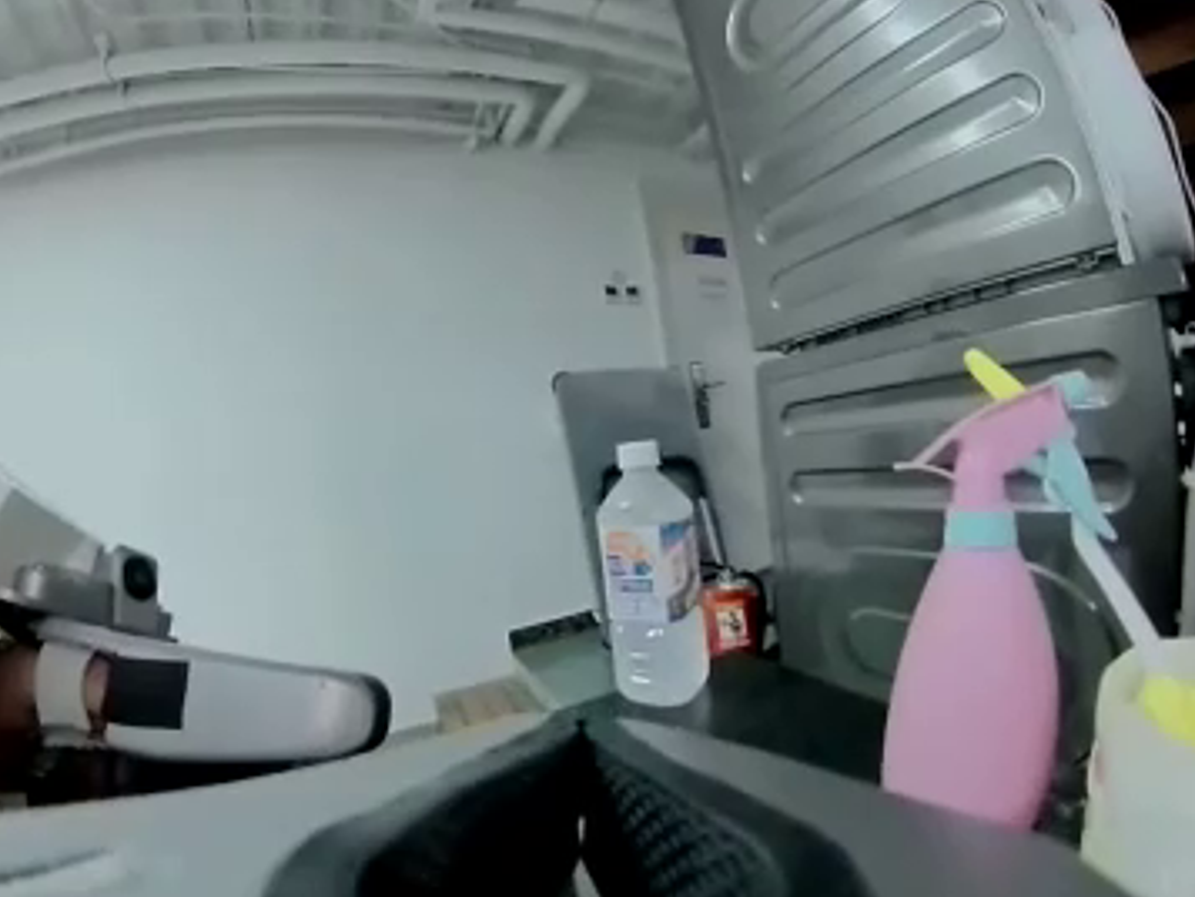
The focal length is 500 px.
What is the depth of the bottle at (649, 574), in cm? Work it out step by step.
Real size ≈ 7.3 cm
Opposite edges: (600, 580), (696, 570)
Apparent size = √((696 - 600)² + (580 - 570)²) = 97 px
Distance = focal length × real size / apparent size = 500 × 7.3 / 97 = 37.6 cm
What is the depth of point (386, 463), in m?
1.840
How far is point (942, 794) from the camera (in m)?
0.182
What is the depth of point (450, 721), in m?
1.699
